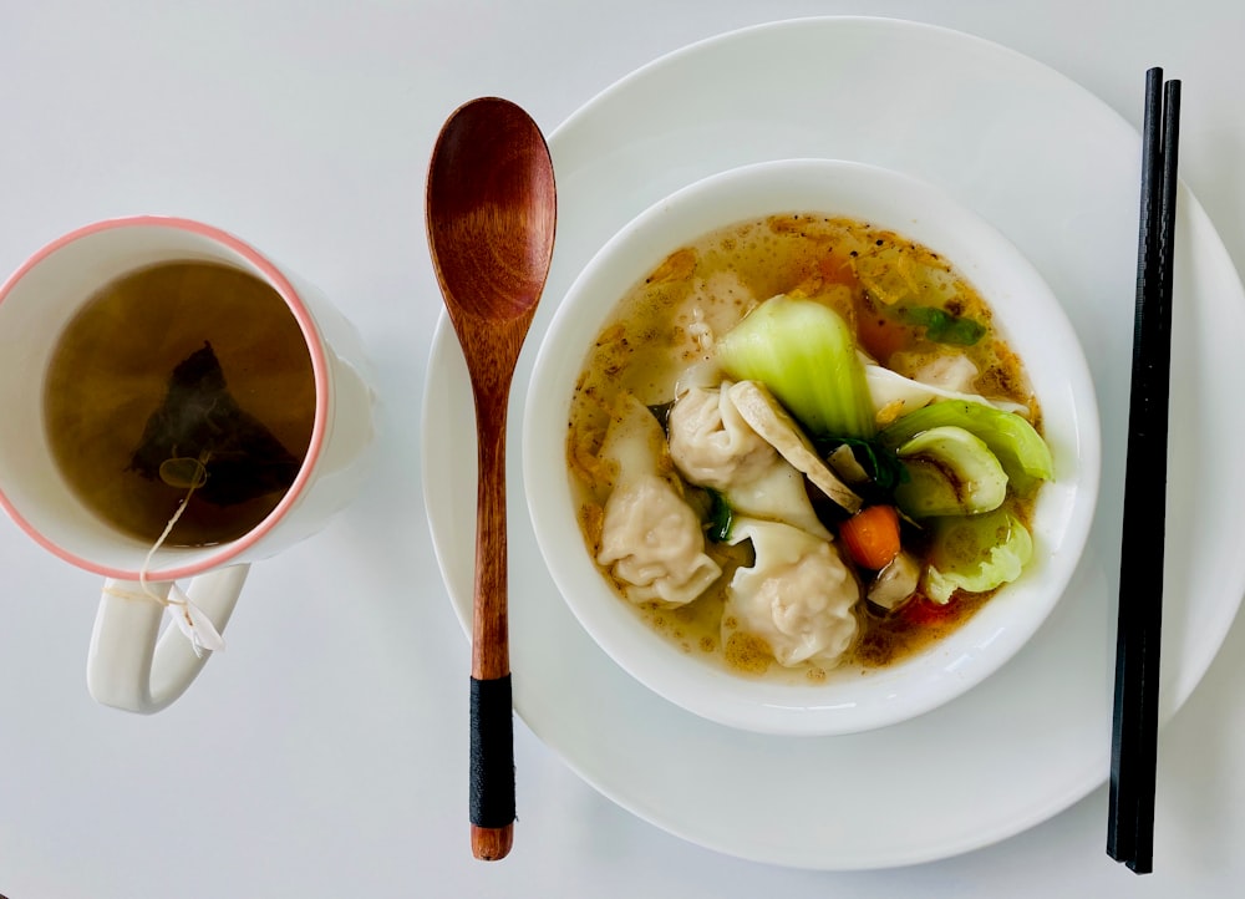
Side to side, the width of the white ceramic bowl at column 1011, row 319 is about 16.0 centimetres.
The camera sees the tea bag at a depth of 39.9 centimetres.
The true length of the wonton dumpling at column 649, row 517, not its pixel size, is 6.3 centimetres.
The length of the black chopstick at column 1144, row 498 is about 22.6 centimetres.
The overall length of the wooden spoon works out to 21.2 centimetres.
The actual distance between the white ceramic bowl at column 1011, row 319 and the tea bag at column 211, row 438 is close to 22.9 centimetres.
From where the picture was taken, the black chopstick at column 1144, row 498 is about 40.6 centimetres away.
